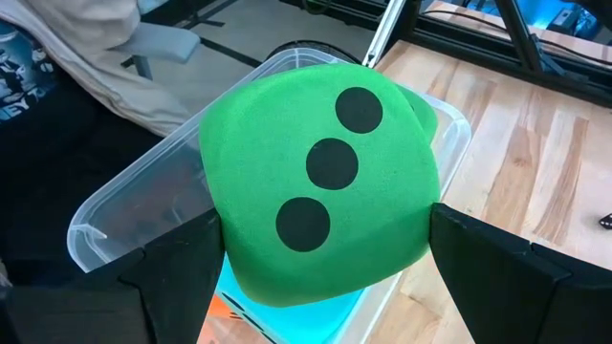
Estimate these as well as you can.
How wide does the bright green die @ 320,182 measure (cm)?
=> About 8 cm.
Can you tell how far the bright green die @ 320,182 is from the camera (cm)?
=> Estimated at 10 cm.
